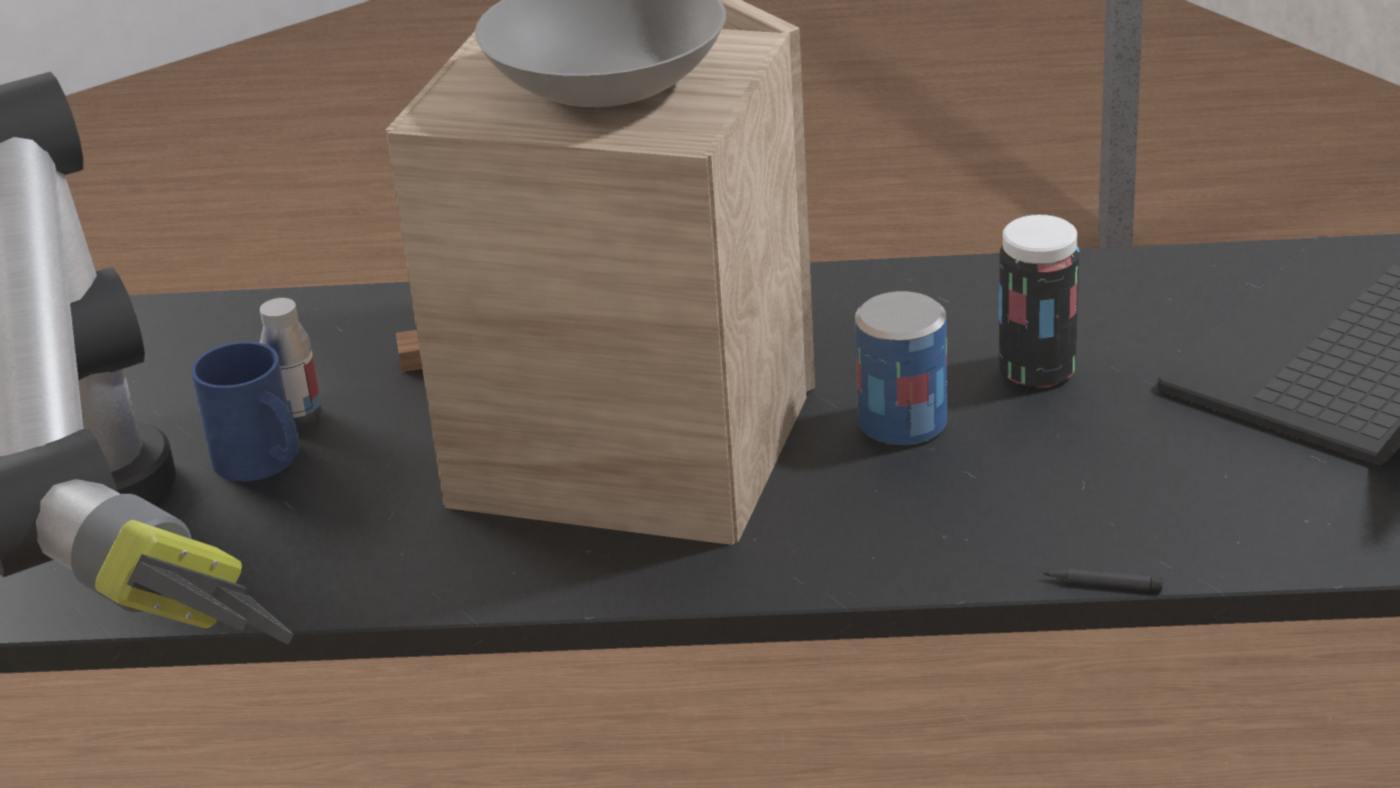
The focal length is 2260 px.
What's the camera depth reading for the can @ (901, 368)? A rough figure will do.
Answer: Its depth is about 1.8 m.
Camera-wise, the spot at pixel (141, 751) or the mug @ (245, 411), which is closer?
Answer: The mug @ (245, 411) is in front.
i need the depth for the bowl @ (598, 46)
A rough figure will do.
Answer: Its depth is about 1.8 m.
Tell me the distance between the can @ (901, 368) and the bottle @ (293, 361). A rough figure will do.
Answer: Looks like 0.5 m.
